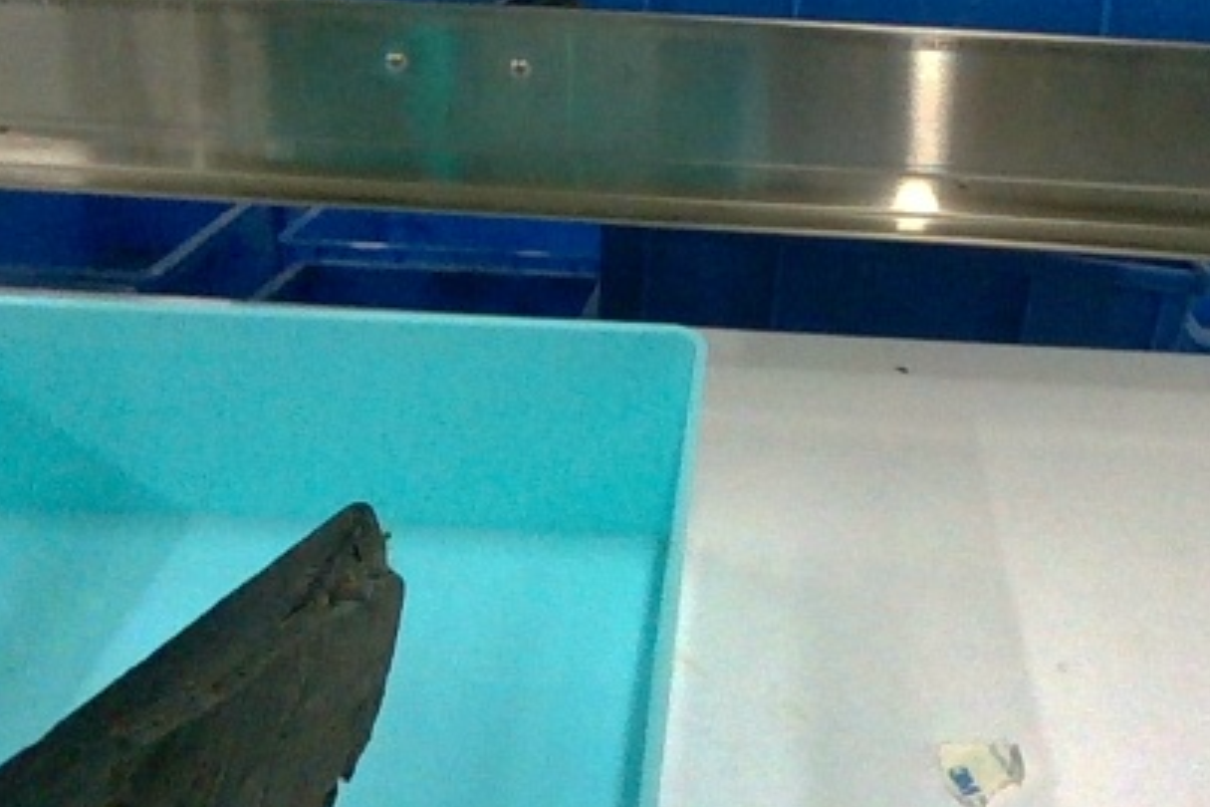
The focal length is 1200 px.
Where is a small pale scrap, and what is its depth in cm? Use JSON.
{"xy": [978, 769], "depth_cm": 39.8}
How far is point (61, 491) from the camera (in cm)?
47.7
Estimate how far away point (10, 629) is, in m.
0.431
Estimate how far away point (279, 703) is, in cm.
8.0
